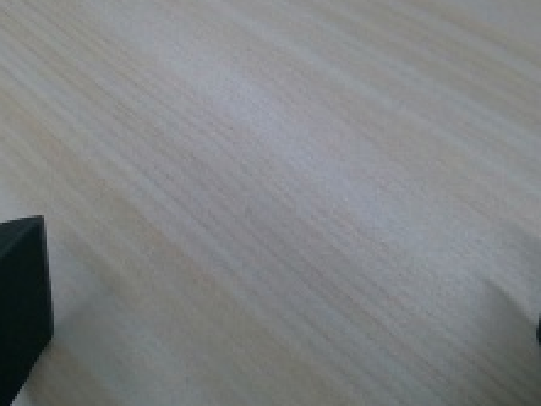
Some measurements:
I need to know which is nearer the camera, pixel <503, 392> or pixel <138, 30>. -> pixel <503, 392>
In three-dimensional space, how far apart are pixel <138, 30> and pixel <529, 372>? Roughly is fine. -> 0.11 m
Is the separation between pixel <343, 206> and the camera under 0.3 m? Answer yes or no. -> yes
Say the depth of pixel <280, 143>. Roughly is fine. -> 0.12 m
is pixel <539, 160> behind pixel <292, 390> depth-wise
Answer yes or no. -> yes
